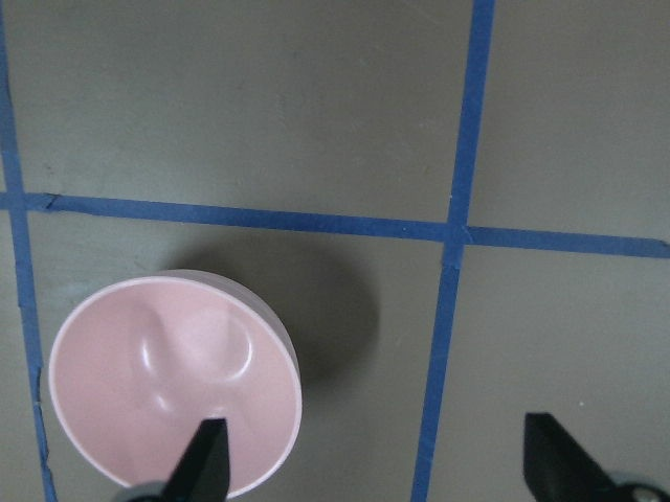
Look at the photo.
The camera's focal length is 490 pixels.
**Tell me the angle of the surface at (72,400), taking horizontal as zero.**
Around 70°.

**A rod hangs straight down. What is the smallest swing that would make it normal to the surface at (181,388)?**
Around 27°.

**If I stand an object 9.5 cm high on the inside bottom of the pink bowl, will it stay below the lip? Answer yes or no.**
No.

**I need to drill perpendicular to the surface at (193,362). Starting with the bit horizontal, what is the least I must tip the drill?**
Around 85°.

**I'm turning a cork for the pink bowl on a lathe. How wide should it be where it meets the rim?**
Around 11.5 cm.

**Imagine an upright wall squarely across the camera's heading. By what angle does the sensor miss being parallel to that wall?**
Around 73°.

